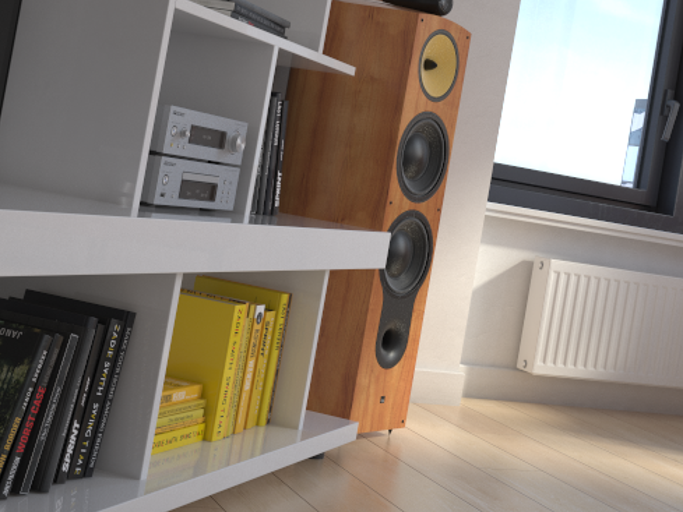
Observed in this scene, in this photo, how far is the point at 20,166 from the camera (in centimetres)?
212

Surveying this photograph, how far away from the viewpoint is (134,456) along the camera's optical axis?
203 cm

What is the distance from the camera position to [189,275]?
268cm

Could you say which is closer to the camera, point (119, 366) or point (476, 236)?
point (119, 366)

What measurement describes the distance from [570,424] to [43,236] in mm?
2347

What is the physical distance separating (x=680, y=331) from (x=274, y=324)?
1.90 metres

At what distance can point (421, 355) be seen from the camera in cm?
359

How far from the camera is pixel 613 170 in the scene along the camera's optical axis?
4322 mm

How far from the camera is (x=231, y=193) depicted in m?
2.35

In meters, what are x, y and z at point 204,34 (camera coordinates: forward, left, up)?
(2.40, 0.26, 0.43)

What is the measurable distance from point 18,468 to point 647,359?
254 centimetres

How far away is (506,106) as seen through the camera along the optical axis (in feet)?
13.5

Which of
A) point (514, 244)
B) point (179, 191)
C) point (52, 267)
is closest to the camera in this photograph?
point (52, 267)

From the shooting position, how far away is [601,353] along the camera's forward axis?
388cm

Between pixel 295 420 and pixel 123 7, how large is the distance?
0.96 meters

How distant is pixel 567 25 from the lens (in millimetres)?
4179

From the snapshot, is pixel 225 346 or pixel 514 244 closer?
pixel 225 346

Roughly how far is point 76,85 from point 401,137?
0.96 metres

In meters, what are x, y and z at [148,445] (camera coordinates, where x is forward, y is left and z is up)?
(2.03, 0.30, -0.30)

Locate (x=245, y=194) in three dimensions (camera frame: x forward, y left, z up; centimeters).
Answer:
(241, 18, 12)

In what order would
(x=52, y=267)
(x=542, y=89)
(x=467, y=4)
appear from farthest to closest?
1. (x=542, y=89)
2. (x=467, y=4)
3. (x=52, y=267)

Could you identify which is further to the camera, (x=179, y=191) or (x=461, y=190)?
(x=461, y=190)

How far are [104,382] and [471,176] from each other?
5.94ft
